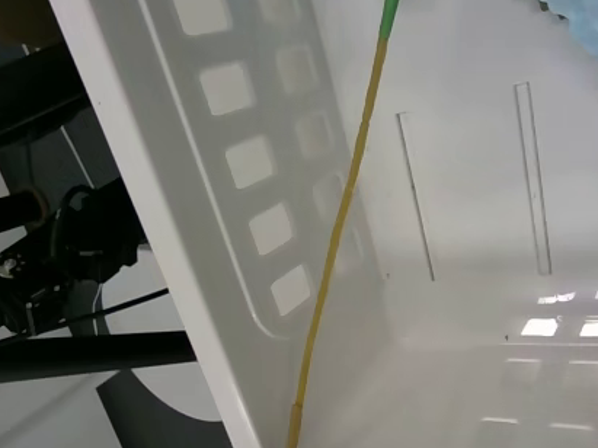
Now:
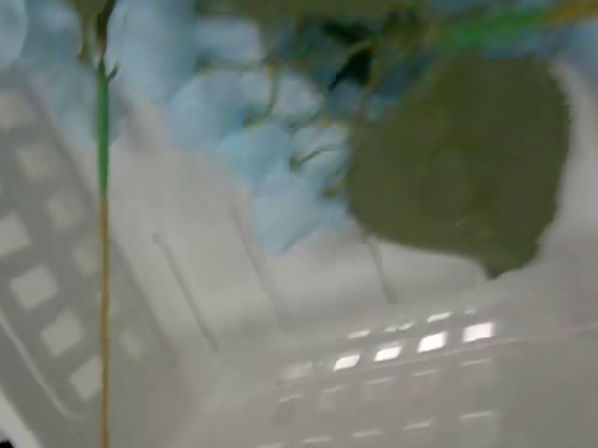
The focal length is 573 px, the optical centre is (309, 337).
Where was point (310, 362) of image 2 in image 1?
[560, 320]
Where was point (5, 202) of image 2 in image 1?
[234, 43]
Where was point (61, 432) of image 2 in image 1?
[253, 350]
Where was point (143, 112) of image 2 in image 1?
out of view
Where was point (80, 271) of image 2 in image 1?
[301, 152]
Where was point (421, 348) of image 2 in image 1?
out of view
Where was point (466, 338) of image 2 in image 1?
out of view
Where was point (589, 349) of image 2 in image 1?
out of view
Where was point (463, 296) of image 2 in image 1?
out of view
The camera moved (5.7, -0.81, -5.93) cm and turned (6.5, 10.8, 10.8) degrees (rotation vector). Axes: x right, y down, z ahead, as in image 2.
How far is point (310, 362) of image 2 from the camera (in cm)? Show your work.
In image 1: (560, 320)
Lens distortion: small
With the camera's turn undone = (560, 320) rotated by (-6.5, -10.8, -10.8) degrees = (439, 350)
Parallax in x = 439 - 310 = 129 px
Pixels from centre = 439 - 309 = 130 px
Depth = (focal length * move right - pixels from centre * move ahead) / parallax = (573 * 5.7 - 130 * (-5.93)) / 129 = (3266.1 - (-770.9)) / 129 = 4037 / 129 = 31.3 cm
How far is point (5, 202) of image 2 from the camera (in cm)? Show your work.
In image 1: (234, 43)
Lens distortion: small
With the camera's turn undone = (234, 43) rotated by (-6.5, -10.8, -10.8) degrees = (78, 137)
Parallax in x = 78 - 5 = 73 px
Pixels from centre = 78 - 309 = -231 px
Depth = (focal length * move right - pixels from centre * move ahead) / parallax = (573 * 5.7 - (-231) * (-5.93)) / 73 = (3266.1 - 1369.83) / 73 = 1896.27 / 73 = 26.0 cm
